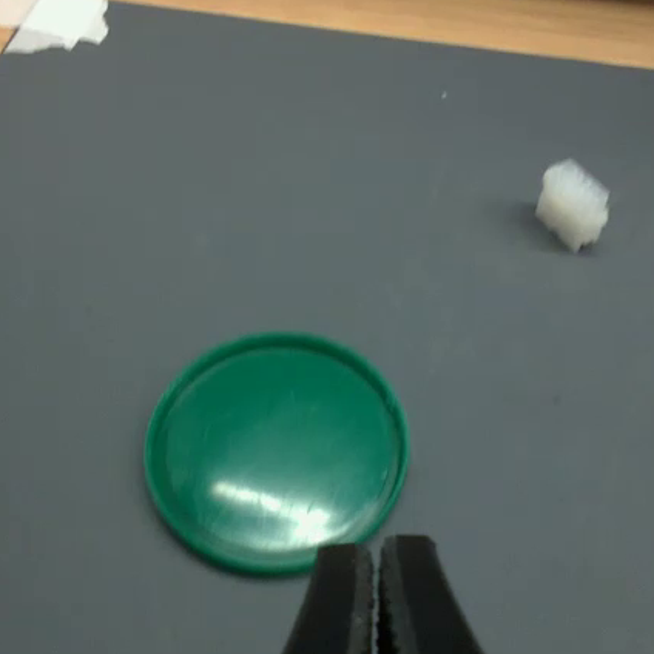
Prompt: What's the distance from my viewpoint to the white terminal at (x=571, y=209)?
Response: The z-distance from the camera to the white terminal at (x=571, y=209) is 14 in.

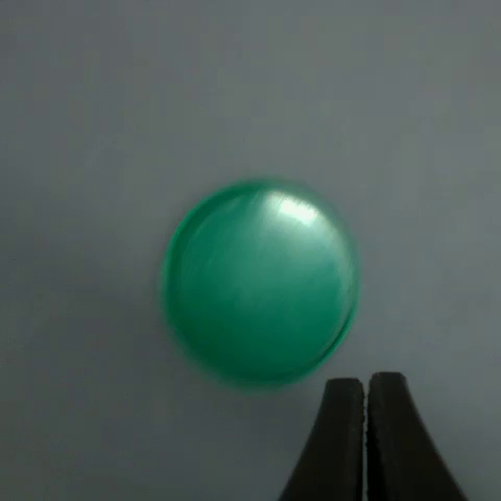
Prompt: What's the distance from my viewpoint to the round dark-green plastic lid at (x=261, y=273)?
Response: The z-distance from the camera to the round dark-green plastic lid at (x=261, y=273) is 11 in.

